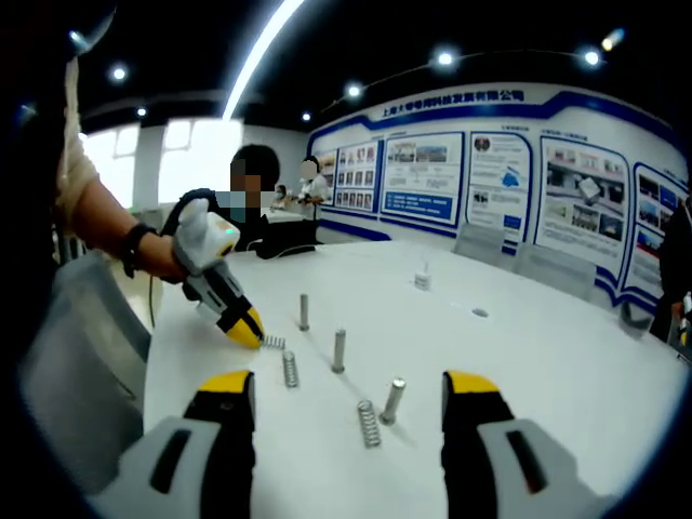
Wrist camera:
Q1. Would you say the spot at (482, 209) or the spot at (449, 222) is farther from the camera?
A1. The farther one is the spot at (449, 222).

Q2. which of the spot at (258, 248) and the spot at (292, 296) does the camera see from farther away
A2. It would be the spot at (258, 248).

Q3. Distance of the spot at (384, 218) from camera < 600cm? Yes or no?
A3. Yes

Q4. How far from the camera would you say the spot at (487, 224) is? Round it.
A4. Looks like 187cm.

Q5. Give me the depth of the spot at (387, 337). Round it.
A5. About 34cm.

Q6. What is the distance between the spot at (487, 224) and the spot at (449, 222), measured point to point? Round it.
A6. 45cm

